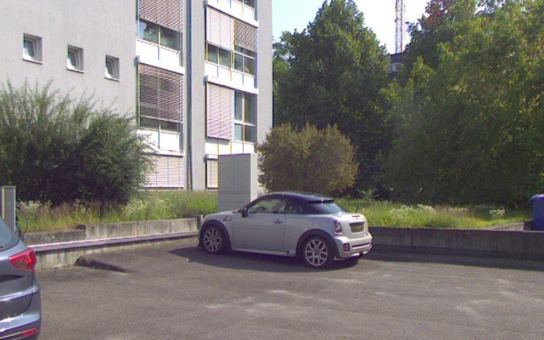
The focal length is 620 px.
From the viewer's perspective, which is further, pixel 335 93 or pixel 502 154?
pixel 335 93

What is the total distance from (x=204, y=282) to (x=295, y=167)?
1412 cm

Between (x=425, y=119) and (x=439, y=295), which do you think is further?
(x=425, y=119)

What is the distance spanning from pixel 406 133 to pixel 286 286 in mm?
13686

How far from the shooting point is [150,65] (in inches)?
882

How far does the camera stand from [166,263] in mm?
11285

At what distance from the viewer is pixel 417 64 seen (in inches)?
936

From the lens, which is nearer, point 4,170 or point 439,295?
point 439,295

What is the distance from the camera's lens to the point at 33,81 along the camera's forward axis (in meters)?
17.5

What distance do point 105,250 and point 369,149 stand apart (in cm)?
2830

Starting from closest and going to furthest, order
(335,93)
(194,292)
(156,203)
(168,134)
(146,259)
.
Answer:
(194,292)
(146,259)
(156,203)
(168,134)
(335,93)

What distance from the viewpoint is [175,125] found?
24.4 m

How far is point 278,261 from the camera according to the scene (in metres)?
12.2

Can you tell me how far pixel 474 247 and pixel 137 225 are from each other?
22.7 ft

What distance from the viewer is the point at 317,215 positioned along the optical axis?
38.6ft

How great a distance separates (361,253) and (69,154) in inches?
245

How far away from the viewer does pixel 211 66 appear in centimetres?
2607

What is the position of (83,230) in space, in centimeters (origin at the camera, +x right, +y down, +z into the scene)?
(-368, 112, 1175)

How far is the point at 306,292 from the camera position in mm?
8905

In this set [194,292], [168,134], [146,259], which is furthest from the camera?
[168,134]

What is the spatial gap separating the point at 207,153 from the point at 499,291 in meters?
17.6

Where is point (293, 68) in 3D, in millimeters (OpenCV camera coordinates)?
(1220, -5875, 37971)

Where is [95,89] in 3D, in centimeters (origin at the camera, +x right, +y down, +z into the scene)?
(-573, -250, 1971)
